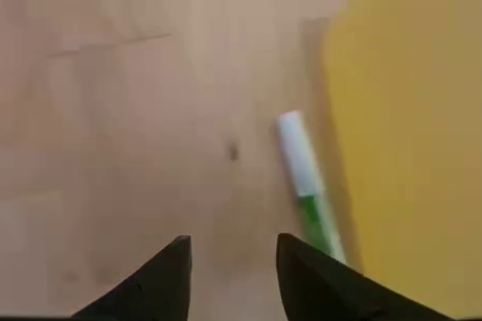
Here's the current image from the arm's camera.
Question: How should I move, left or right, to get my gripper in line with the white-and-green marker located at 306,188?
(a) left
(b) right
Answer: b

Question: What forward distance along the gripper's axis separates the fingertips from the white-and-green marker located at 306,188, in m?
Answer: 0.024 m

